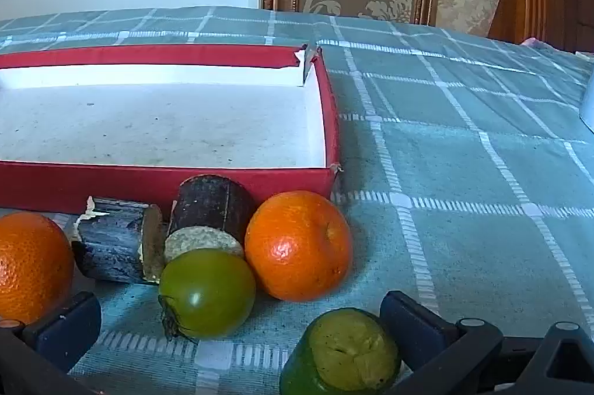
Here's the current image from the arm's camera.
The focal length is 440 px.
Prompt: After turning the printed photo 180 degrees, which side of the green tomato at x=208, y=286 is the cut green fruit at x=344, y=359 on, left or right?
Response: Left

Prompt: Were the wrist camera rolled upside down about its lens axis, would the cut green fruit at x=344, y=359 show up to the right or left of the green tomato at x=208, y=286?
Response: Left

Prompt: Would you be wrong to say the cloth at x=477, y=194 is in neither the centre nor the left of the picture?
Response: No

